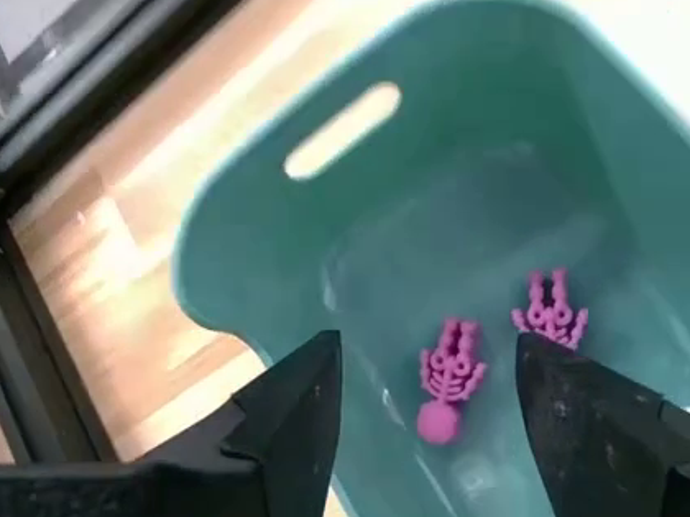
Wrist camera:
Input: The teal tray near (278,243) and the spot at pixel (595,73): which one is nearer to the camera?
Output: spot at pixel (595,73)
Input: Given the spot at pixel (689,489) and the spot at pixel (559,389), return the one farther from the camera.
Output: spot at pixel (559,389)
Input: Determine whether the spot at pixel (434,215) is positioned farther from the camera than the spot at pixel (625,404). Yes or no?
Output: Yes
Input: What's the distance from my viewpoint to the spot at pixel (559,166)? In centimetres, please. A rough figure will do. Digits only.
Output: 15
